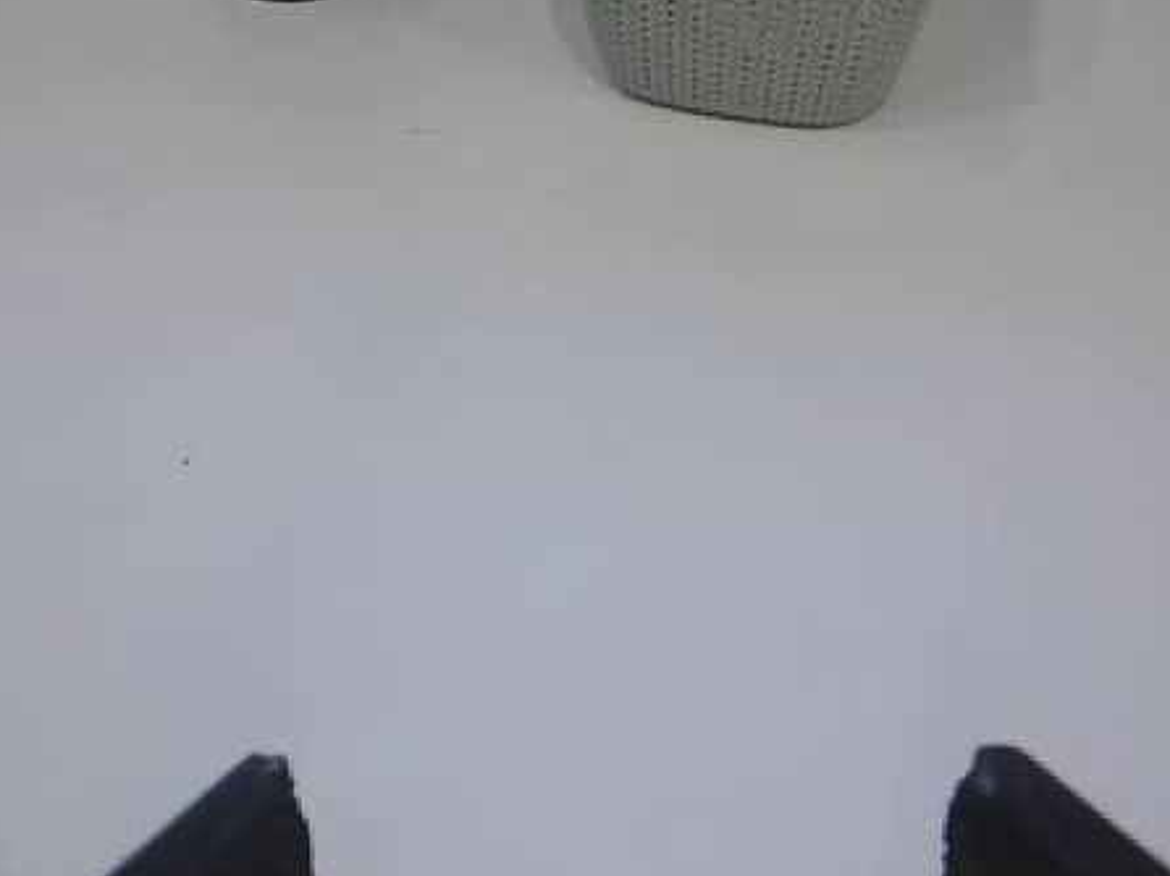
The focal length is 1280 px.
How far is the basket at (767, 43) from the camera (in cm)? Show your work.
Physical span ≈ 13.1 cm
Edges: (591, 32), (919, 32)
Apparent span = 919 - 591 = 328 px
Depth = focal length * physical span / apparent span = 1280 * 13.1 / 328 = 51.1 cm
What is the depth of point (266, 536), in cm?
39.7
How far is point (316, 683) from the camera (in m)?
0.366
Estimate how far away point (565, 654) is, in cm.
37.4
